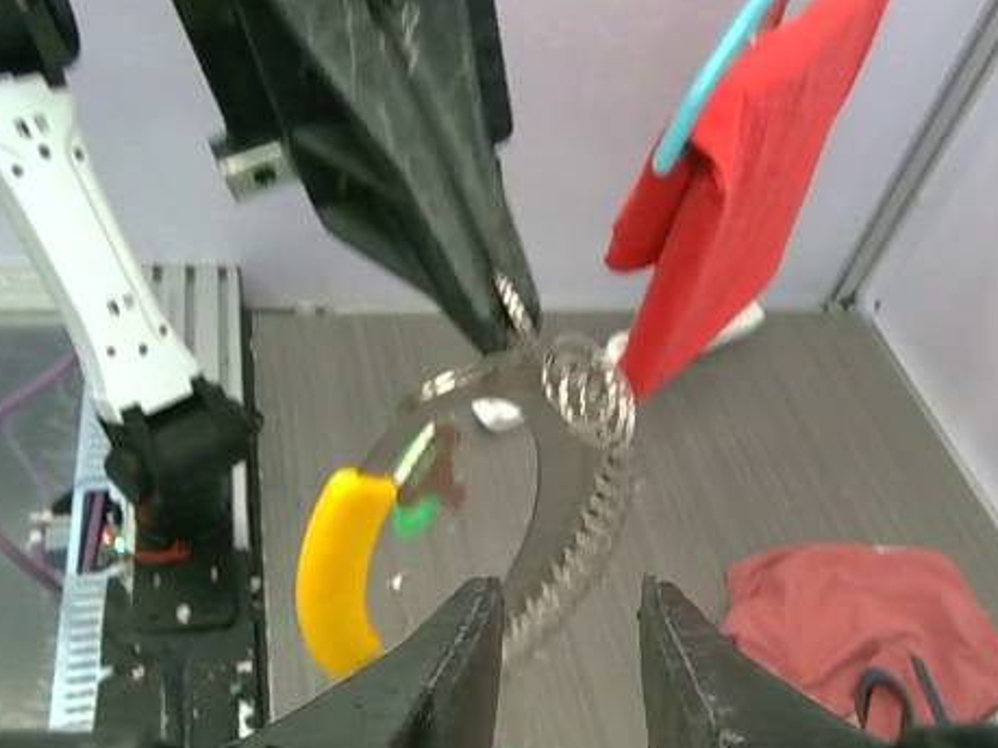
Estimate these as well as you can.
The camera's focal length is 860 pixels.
whats the distance to the red shirt at (712, 222) from the gripper fingers
Answer:
approximately 16.6 inches
Looking down the gripper's axis, how far ahead of the tips is the yellow key?
Answer:
approximately 1.0 inches
Relative to where the hand is now, is the yellow key left or right?
Answer:
left
